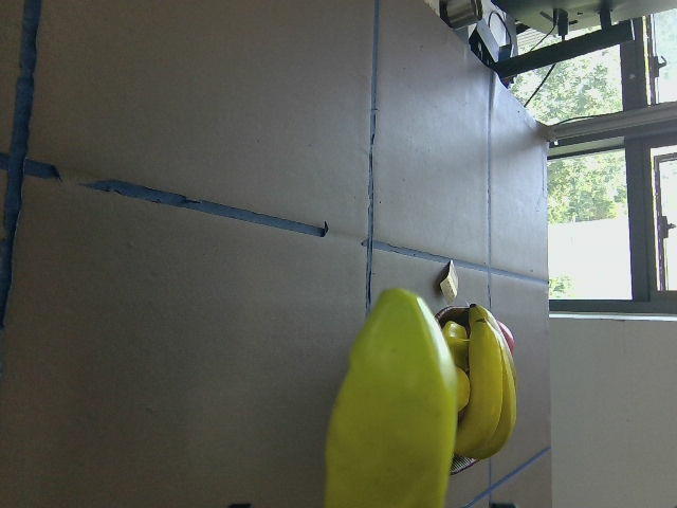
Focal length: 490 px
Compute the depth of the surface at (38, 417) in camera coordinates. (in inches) 12.3in from the camera.
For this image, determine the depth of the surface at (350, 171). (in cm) About 59.1cm.
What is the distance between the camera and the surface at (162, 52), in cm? 39.5cm.
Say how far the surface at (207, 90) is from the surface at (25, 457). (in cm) I get 30.8cm.
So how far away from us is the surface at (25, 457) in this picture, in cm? About 30.5cm.
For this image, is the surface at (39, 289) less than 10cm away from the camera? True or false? False.
